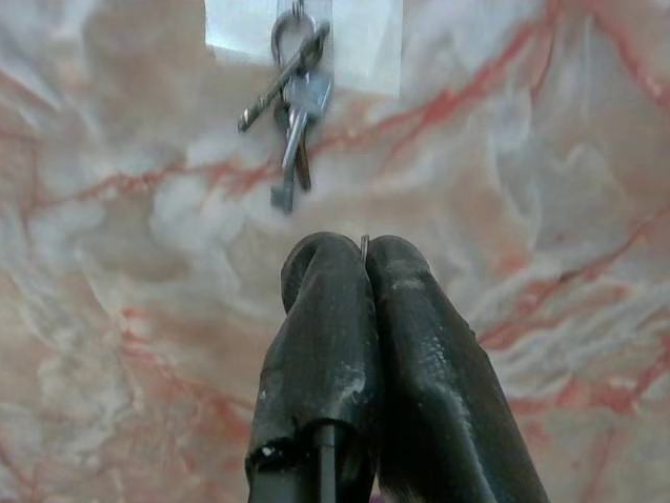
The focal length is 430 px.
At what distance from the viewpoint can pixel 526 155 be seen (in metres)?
0.240

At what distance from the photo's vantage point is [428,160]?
0.787ft

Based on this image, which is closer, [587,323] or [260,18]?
[260,18]

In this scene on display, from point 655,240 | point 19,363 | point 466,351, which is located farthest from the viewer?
point 19,363

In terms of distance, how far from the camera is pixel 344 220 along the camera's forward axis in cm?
25.9

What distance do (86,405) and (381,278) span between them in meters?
0.370

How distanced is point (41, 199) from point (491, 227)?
27.3cm

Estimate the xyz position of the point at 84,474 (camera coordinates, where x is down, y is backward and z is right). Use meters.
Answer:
(0.212, -0.406, -0.238)

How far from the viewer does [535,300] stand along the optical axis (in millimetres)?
298

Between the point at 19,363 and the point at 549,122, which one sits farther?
the point at 19,363

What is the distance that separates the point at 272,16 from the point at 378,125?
7.4cm

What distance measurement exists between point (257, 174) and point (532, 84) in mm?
155

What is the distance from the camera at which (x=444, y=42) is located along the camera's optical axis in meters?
0.207

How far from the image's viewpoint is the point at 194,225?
0.853 feet

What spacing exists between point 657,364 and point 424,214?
24.4 cm

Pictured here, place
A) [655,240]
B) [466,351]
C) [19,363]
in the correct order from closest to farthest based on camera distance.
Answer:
[466,351], [655,240], [19,363]

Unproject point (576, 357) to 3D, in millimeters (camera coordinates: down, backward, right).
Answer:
(82, -330, 188)

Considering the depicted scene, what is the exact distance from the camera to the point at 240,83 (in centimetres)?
21.5

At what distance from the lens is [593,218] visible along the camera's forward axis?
10.38 inches

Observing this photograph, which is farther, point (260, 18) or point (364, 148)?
point (364, 148)

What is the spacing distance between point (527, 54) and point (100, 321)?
317 millimetres

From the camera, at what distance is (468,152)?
0.780 feet

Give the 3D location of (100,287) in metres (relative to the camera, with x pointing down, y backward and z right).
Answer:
(0.024, -0.286, -0.159)
